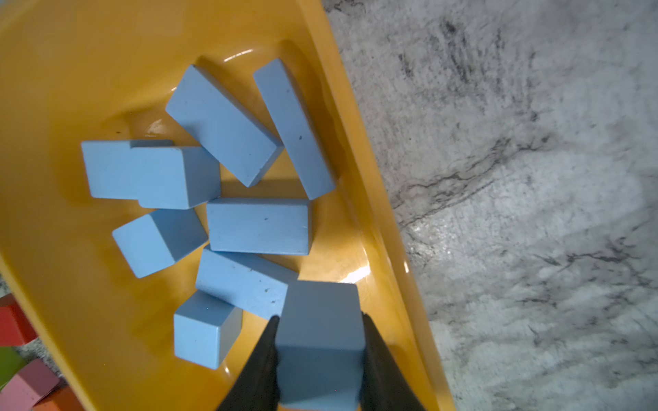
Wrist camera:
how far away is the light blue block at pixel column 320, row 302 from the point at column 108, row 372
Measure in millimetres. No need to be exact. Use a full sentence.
The light blue block at pixel column 320, row 302 lies at a distance from the point at column 108, row 372 of about 119 mm.

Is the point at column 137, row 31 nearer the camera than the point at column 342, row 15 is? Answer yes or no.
yes

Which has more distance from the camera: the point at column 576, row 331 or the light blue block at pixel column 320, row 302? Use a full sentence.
Comparing the light blue block at pixel column 320, row 302 with the point at column 576, row 331, the object at greater depth is the point at column 576, row 331.

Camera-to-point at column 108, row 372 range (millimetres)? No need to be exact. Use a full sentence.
In camera coordinates, the point at column 108, row 372 has a depth of 115 mm.

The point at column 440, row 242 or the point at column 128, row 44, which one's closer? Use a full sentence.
Of the point at column 128, row 44 and the point at column 440, row 242, the lower depth value goes to the point at column 128, row 44.

